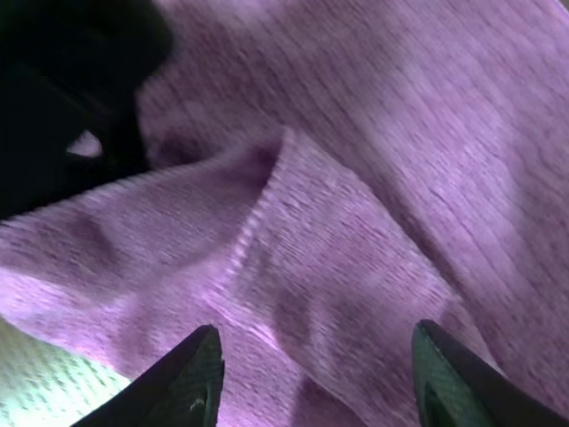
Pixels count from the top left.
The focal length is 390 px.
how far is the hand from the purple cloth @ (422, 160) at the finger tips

It measures 9.3 centimeters.

